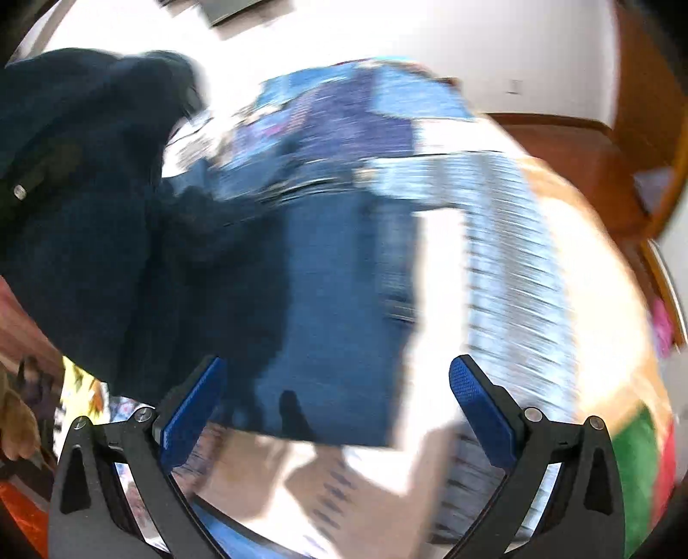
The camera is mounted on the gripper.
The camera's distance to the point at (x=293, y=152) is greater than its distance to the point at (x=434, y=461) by 0.242 m.
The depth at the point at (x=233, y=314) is 0.192 m.
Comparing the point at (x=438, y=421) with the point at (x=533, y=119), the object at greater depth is the point at (x=533, y=119).
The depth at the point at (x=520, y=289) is 0.156 m.
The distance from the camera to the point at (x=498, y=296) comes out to 0.161 m.
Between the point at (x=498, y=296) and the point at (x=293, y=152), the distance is 0.343 m.
